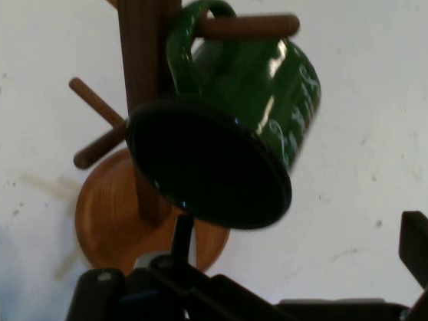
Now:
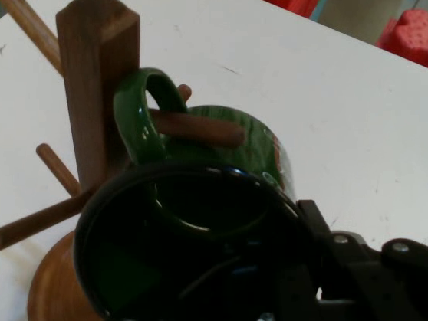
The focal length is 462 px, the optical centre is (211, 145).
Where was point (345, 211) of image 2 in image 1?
[374, 130]
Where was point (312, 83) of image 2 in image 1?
[338, 7]
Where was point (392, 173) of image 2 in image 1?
[420, 92]
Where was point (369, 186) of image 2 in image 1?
[397, 106]
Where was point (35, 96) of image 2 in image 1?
[67, 35]
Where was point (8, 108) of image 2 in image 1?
[43, 48]
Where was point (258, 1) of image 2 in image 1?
out of view
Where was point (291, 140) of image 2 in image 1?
[319, 65]
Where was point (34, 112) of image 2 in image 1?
[69, 51]
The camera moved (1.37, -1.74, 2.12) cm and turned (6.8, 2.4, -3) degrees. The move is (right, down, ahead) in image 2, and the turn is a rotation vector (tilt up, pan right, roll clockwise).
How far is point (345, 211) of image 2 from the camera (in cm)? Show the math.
In image 1: (374, 130)
Lens distortion: small
With the camera's turn undone = (374, 130) rotated by (-6.8, -2.4, 3) degrees = (352, 193)
Parallax in y = 193 − 211 = -18 px
Pixels from centre = 193 − 145 = 48 px
Depth = (focal length × move down − pixels from centre × move ahead) / parallax = (462 × (-1.74) − 48 × 2.12) / (-18) = (-803.88 − 101.76) / (-18) = -905.64 / (-18) = 50.3 cm
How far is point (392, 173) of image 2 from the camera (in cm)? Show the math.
In image 1: (420, 92)
Lens distortion: small
With the camera's turn undone = (420, 92) rotated by (-6.8, -2.4, 3) degrees = (397, 158)
Parallax in y = 158 − 173 = -15 px
Pixels from centre = 158 − 145 = 13 px
Depth = (focal length × move down − pixels from centre × move ahead) / parallax = (462 × (-1.74) − 13 × 2.12) / (-15) = (-803.88 − 27.56) / (-15) = -831.44 / (-15) = 55.4 cm
